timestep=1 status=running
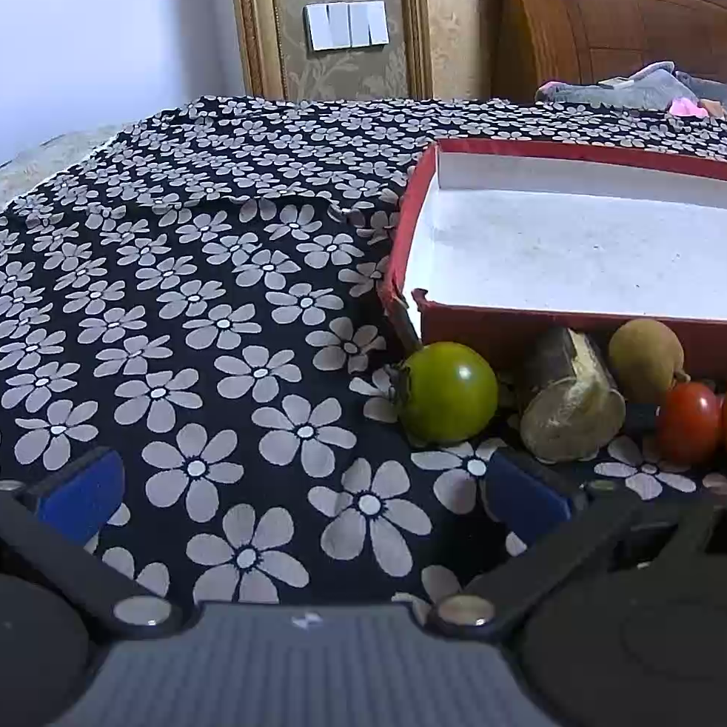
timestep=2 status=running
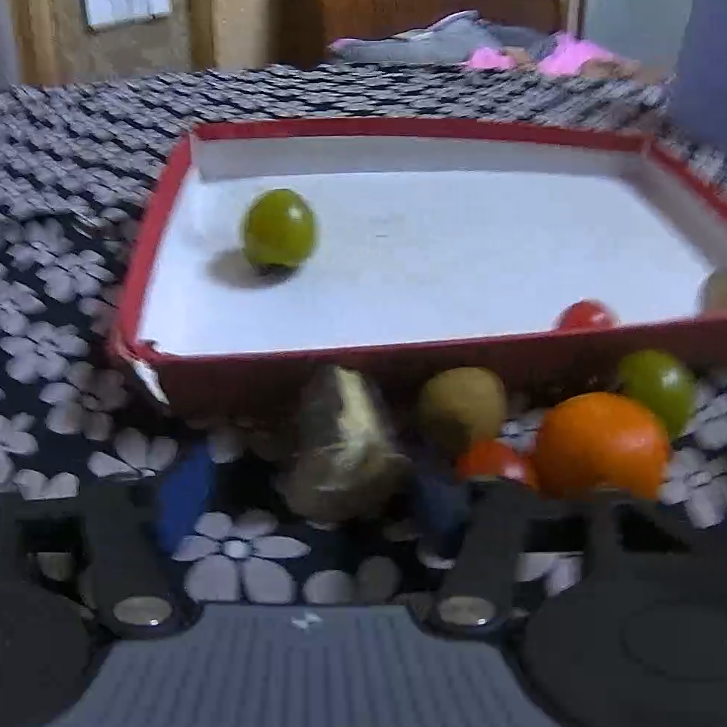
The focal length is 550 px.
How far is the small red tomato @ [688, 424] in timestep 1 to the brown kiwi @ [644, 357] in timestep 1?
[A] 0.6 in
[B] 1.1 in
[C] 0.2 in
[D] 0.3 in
B
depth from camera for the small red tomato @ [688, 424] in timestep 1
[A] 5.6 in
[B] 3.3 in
A
